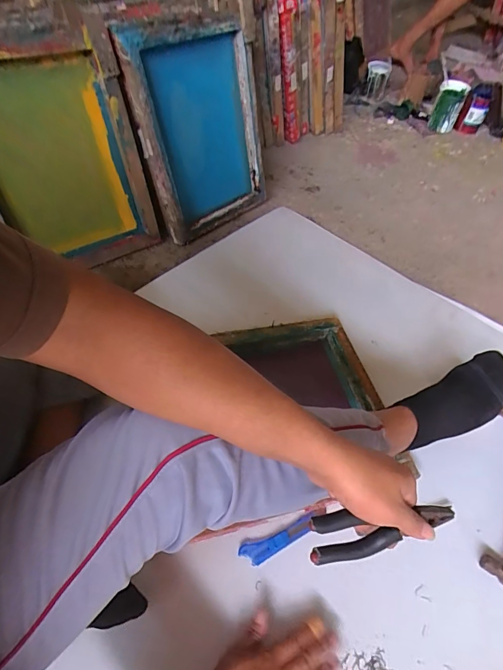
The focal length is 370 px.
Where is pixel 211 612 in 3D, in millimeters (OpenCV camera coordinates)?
(-55, 379, 500)

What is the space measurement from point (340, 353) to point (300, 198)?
615 mm

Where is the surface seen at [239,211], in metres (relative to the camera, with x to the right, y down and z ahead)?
(-0.035, -0.362, 1.081)

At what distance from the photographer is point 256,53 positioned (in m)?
1.039

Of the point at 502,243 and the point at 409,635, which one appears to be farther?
the point at 502,243

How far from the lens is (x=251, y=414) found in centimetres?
30.9

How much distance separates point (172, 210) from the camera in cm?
93.5

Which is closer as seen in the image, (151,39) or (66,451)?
(66,451)

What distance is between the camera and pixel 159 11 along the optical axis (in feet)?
2.635

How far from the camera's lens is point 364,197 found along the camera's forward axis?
116.2cm

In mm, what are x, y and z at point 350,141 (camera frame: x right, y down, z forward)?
(370, -723, 1378)

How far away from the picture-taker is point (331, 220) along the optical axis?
3.710 feet

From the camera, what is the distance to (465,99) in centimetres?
137.1

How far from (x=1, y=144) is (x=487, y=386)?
3.238 ft

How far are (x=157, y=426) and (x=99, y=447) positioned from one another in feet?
0.171

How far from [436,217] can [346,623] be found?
3.590 ft

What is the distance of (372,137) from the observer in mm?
1438

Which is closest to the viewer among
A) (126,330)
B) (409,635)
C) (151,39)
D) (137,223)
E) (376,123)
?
(126,330)

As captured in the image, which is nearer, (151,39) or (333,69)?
(151,39)

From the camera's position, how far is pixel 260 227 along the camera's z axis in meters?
1.030

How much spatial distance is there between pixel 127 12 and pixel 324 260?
0.685 m

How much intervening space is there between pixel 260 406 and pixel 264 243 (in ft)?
2.421

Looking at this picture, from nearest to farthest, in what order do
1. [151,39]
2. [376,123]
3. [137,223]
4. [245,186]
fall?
[151,39]
[137,223]
[245,186]
[376,123]
